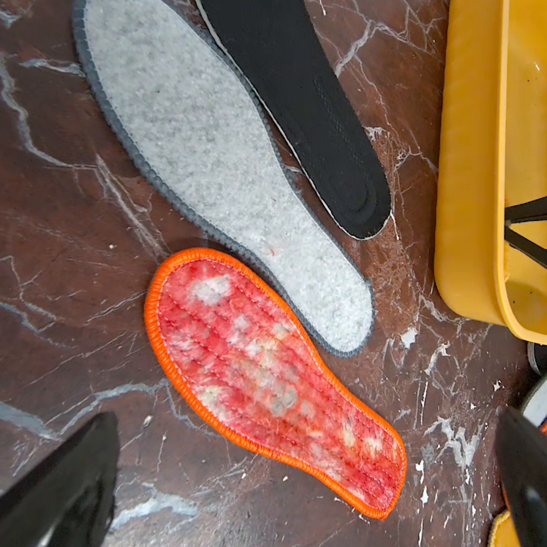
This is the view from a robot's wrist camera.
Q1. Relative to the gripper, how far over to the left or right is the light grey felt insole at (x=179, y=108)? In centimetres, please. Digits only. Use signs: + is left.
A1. +7

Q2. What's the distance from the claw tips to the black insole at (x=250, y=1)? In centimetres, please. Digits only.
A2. 23

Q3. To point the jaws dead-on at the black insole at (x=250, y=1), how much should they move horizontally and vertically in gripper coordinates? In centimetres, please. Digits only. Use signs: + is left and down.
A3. +4, -10

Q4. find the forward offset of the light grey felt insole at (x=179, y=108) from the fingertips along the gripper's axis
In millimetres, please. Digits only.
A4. 145

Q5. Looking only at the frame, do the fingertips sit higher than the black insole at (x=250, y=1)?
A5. no

